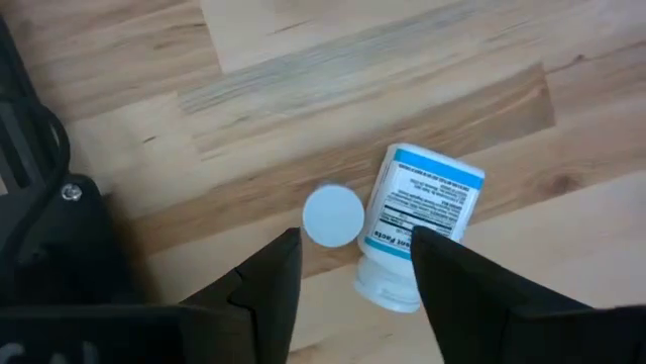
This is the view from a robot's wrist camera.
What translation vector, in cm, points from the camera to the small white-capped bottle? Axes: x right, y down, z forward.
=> [5.0, 0.1, 16.3]
